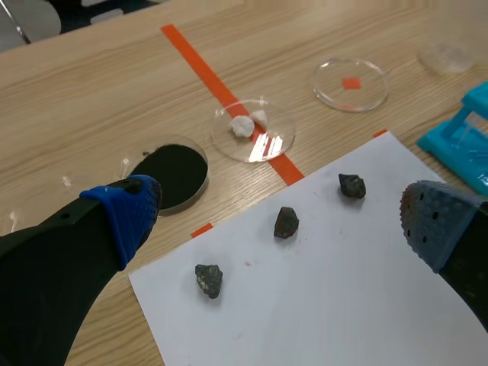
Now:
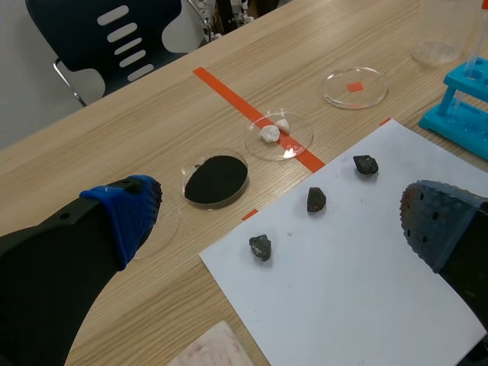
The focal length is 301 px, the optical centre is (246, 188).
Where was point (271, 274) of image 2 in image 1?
[218, 313]
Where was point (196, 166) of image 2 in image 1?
[144, 154]
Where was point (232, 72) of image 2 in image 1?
[209, 37]
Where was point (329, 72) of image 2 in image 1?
[324, 59]
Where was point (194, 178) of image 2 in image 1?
[139, 170]
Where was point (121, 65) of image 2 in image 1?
[83, 3]
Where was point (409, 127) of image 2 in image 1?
[406, 145]
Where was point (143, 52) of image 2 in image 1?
out of view
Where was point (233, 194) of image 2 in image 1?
[186, 200]
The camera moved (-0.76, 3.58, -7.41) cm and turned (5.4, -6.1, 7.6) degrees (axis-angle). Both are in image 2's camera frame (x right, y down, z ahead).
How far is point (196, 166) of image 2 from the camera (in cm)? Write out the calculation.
Match in image 1: (144, 154)
Lens distortion: small
With the camera's turn undone = (144, 154) rotated by (-5.4, 6.1, -7.6) degrees = (177, 194)
Shift in y = 194 - 166 = 28 px
Pixels from centre = 194 - 188 = 6 px
Depth = (focal length * move down - pixels from centre * move ahead) / shift = (301 * 3.58 - 6 * (-7.41)) / 28 = (1077.58 - (-44.46)) / 28 = 1122.04 / 28 = 40.1 cm
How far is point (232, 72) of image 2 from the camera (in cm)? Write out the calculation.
Match in image 1: (209, 37)
Lens distortion: small
With the camera's turn undone = (209, 37) rotated by (-5.4, 6.1, -7.6) degrees = (225, 76)
Shift in x = 225 - 232 = -7 px, too small to triangulate
Depth by eye ~ 51.7 cm
